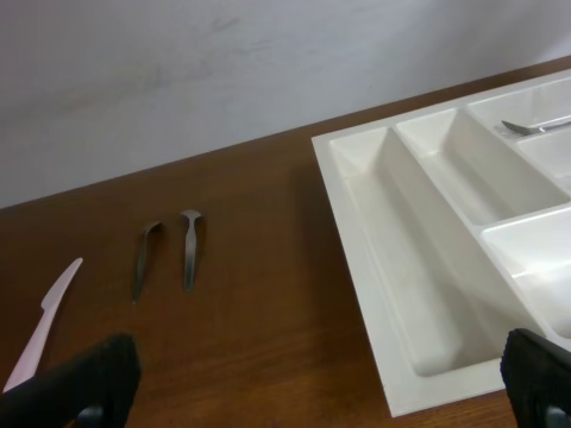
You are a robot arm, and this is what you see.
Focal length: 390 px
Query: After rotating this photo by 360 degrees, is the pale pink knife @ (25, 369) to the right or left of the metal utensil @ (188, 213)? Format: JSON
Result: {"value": "left"}
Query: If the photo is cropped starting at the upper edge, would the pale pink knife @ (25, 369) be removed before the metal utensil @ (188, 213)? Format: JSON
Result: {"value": "no"}
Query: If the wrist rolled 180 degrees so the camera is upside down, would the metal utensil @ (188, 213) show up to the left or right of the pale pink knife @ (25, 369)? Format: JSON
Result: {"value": "left"}
